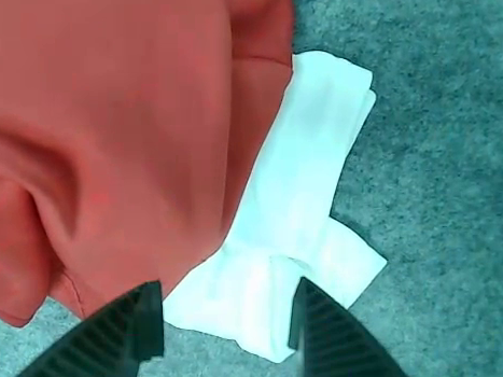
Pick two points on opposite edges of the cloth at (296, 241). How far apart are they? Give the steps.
True span ≈ 12.3 cm
Edge pixels: (241, 346), (374, 95)
Span in pixels = √((374 - 241)² + (346 - 95)²) = 284 px
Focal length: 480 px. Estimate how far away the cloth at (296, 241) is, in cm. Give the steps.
Depth = focal length · true span / span in pixels = 480 · 12.3 / 284 = 20.8 cm
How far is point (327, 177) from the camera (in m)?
0.213
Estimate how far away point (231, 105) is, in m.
0.163
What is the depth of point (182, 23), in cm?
14.7
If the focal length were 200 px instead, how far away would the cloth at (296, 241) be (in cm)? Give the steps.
Depth = focal length · true span / span in pixels = 200 · 12.3 / 284 = 8.7 cm
